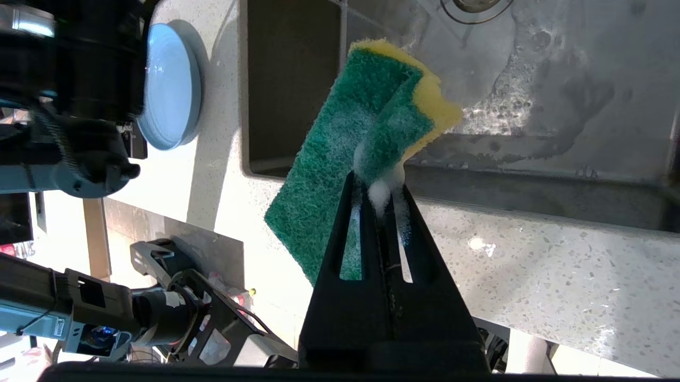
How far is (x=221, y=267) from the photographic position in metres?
2.018

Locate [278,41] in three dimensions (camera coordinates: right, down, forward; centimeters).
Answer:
(-9.2, -21.5, 49.0)

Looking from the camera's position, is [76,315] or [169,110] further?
[169,110]

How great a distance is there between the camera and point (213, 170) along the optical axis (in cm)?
52.4

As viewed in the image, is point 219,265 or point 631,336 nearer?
point 631,336

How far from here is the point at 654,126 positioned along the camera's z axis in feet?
1.201

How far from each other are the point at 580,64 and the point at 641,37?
2.14 inches

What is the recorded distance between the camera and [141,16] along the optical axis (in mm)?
254

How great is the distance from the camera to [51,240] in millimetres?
1120

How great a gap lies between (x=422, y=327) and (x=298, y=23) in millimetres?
526

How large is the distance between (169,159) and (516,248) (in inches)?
21.94

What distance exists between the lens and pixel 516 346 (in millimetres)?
853

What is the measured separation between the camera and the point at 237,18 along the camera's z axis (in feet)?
1.524

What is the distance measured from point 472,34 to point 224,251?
1.836 meters

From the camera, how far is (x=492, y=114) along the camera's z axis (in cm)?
46.4

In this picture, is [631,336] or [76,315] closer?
[631,336]

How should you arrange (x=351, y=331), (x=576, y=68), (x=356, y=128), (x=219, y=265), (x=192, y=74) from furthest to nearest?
1. (x=219, y=265)
2. (x=192, y=74)
3. (x=576, y=68)
4. (x=356, y=128)
5. (x=351, y=331)

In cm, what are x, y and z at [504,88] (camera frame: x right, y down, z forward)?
(21.3, -13.6, 45.0)

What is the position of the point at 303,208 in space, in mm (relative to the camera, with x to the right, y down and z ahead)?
(-16, 6, 139)

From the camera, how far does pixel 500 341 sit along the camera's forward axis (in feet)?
3.056

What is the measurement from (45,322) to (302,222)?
0.460m

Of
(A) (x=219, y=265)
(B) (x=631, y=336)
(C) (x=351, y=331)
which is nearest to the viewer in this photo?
(C) (x=351, y=331)

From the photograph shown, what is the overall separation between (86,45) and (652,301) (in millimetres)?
429
